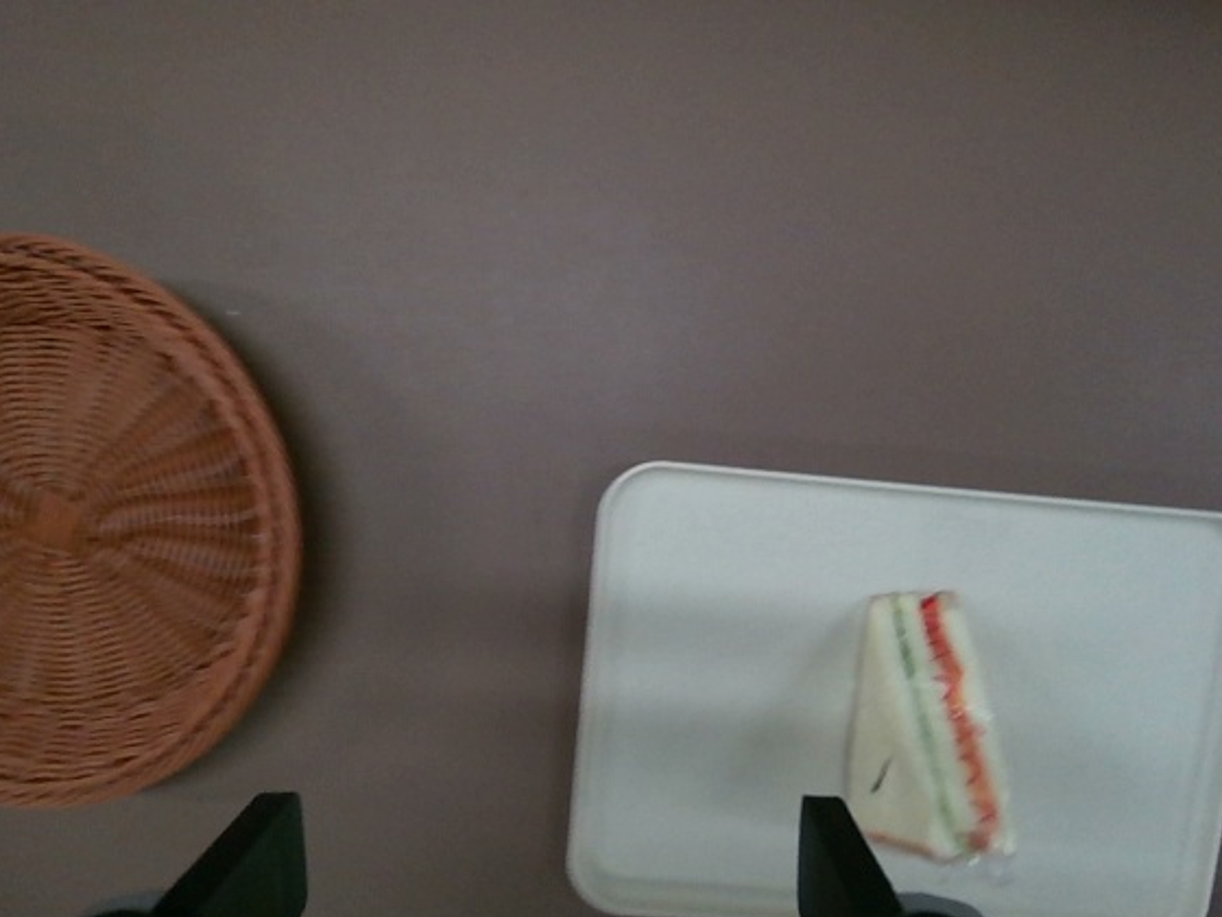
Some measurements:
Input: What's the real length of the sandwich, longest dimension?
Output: ~14.2cm
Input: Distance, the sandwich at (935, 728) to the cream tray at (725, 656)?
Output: ~11.8cm
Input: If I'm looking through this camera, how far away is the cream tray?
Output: ~48.6cm
